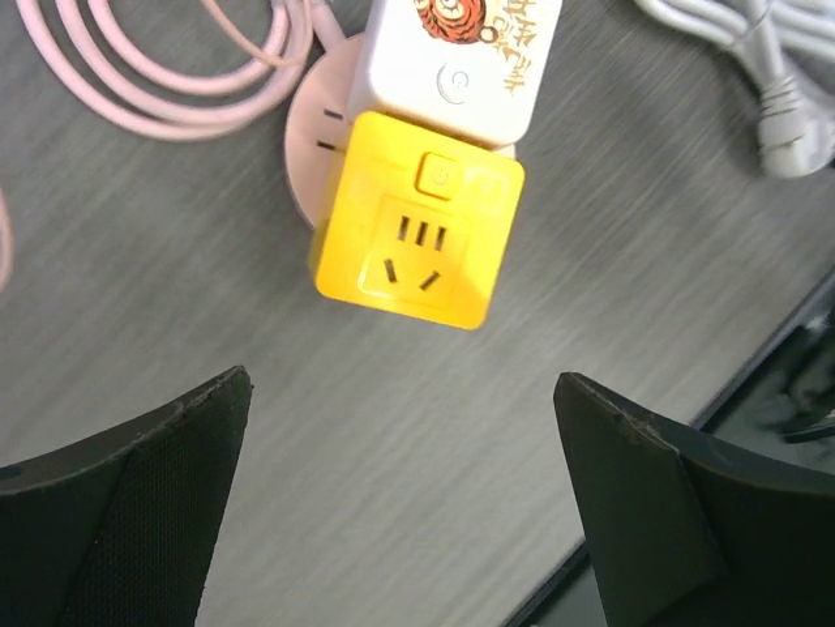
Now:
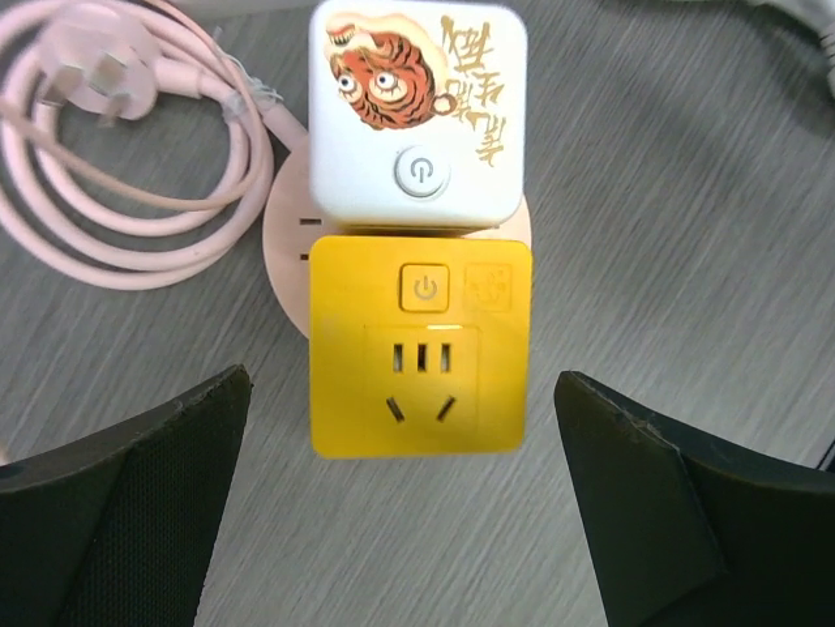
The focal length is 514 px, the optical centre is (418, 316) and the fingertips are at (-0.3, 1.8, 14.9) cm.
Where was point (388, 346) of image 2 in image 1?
[397, 216]
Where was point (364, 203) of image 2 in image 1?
[407, 95]
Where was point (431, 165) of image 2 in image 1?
[467, 79]
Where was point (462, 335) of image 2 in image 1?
[457, 223]
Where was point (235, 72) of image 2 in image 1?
out of view
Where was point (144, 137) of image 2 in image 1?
out of view
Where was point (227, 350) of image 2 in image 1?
[220, 215]
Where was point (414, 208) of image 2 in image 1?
[444, 111]
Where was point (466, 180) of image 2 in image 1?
[490, 101]
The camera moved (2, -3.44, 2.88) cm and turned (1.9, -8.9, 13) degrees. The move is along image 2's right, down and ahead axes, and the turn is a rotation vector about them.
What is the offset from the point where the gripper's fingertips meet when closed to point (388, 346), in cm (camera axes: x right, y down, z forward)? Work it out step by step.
Same point in image 1: (397, 216)
Lens distortion: small
Without the rotation = (397, 216) rotated by (-1.9, 8.9, -13) degrees = (456, 231)
Disparity in y = 231 - 346 = -115 px
Pixels from centre = 231 - 316 = -85 px
Depth = (focal length * move down - pixels from centre * move ahead) / disparity = (514 * (-3.44) - (-85) * 2.88) / (-115) = (-1768.16 - (-244.8)) / (-115) = -1523.36 / (-115) = 13.2 cm
Right of the camera = (x - centre x) * depth / focal length = (388 - 418) * 13.2 / 514 = -0.8 cm
Down from the camera = (y - centre y) * depth / focal length = (346 - 316) * 13.2 / 514 = 0.8 cm
Offset = (right, down, depth) - fingertips = (-0.8, 0.8, 13.2) - (-0.3, 1.8, 14.9) = (-0.5, -1.0, -1.7) cm
Would the fingertips close on that exact spot? no
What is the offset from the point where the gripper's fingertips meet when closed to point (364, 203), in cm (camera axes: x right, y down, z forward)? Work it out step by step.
Same point in image 1: (407, 95)
Lens distortion: small
Without the rotation = (407, 95) rotated by (-1.9, 8.9, -13) degrees = (439, 114)
Disparity in y = 114 - 203 = -89 px
Pixels from centre = 114 - 316 = -202 px
Depth = (focal length * move down - pixels from centre * move ahead) / disparity = (514 * (-3.44) - (-202) * 2.88) / (-89) = (-1768.16 - (-581.76)) / (-89) = -1186.4 / (-89) = 13.3 cm
Right of the camera = (x - centre x) * depth / focal length = (364 - 418) * 13.3 / 514 = -1.4 cm
Down from the camera = (y - centre y) * depth / focal length = (203 - 316) * 13.3 / 514 = -2.9 cm
Offset = (right, down, depth) - fingertips = (-1.4, -2.9, 13.3) - (-0.3, 1.8, 14.9) = (-1.1, -4.7, -1.6) cm
Would the fingertips close on that exact spot? no
